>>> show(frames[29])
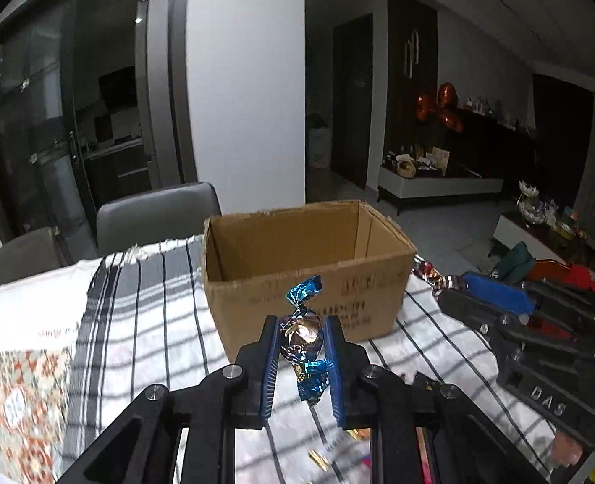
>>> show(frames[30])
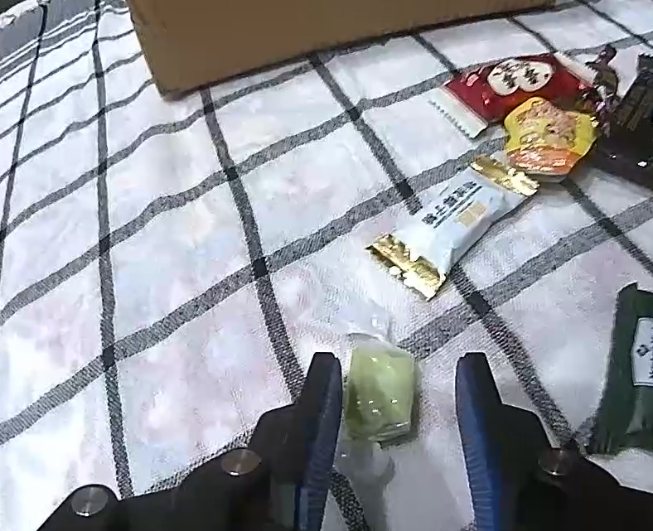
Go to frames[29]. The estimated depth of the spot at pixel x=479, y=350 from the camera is 30.3 centimeters.
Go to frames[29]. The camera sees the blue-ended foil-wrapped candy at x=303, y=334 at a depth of 12.5 centimeters.
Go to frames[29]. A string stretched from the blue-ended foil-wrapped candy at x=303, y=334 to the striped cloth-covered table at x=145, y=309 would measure 39.7 centimeters.
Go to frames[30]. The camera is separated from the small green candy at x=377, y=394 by 12.8 centimeters.
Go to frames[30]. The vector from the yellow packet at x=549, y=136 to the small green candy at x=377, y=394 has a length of 10.9 centimeters.
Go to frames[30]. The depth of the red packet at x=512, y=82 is 18.4 centimeters.
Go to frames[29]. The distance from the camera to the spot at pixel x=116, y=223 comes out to 57.6 centimeters.
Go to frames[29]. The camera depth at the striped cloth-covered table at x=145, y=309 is 39.8 centimeters.
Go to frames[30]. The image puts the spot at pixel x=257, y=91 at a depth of 23.8 centimeters.
